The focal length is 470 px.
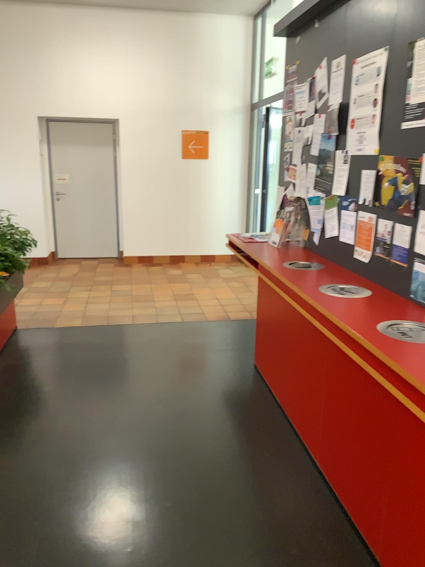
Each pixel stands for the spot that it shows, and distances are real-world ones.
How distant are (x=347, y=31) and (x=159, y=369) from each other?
8.81 ft

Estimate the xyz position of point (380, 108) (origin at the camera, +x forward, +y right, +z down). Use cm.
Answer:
(258, 92, -92)

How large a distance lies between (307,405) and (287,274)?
32.1 inches

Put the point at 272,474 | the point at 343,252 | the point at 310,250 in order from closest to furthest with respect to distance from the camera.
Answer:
the point at 272,474, the point at 343,252, the point at 310,250

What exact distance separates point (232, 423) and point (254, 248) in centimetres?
147

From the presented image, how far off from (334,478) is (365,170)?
1.72m

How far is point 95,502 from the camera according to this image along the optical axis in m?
2.24

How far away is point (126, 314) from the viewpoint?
16.0 ft

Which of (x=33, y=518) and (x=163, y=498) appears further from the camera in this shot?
(x=163, y=498)

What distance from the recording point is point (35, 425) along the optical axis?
9.45 feet

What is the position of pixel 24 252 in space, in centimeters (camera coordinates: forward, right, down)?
(430, -170, -22)

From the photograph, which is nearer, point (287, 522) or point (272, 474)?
point (287, 522)

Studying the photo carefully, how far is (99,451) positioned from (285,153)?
9.36 feet

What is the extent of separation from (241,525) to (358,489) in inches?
21.7

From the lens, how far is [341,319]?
7.18 feet

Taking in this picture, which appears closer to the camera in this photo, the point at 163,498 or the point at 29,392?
the point at 163,498

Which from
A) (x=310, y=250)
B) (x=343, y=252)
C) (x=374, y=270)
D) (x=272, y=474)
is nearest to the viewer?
(x=272, y=474)

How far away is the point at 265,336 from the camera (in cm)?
328

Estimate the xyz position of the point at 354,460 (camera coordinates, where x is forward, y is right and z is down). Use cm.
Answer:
(204, 61, 79)

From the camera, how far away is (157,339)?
4.26 m

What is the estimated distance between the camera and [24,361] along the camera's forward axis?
3783 millimetres

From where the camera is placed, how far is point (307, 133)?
146 inches

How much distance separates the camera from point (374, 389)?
186cm
